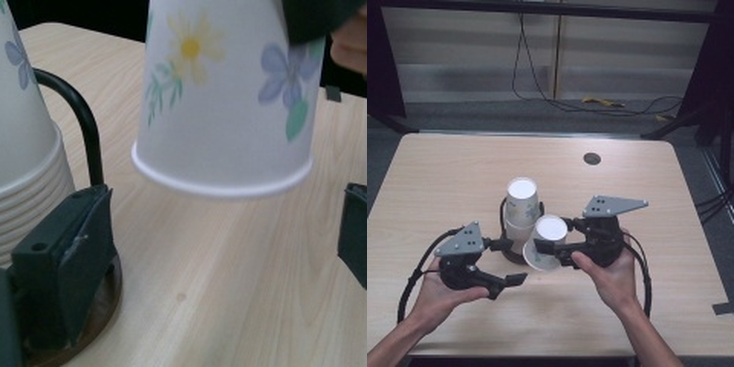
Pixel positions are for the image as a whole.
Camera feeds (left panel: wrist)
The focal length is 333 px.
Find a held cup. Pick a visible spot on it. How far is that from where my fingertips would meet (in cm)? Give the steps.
Where the fingertips would meet: at (223, 205), depth ≈ 11.4 cm
Held cup: at (222, 98), depth ≈ 10.1 cm
Ahead = object depth − fingertip depth = 10.1 − 11.4 = -1.3 cm
Right of the fingertips ≈ -0.1 cm
Down from the fingertips ≈ -3.3 cm
Total distance = √(ahead² + right² + down²) = √((-1.3)² + (-0.1)² + (-3.3)²) = 3.5 cm
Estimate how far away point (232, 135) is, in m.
0.105
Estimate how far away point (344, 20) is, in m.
0.092
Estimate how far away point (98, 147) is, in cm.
14.9
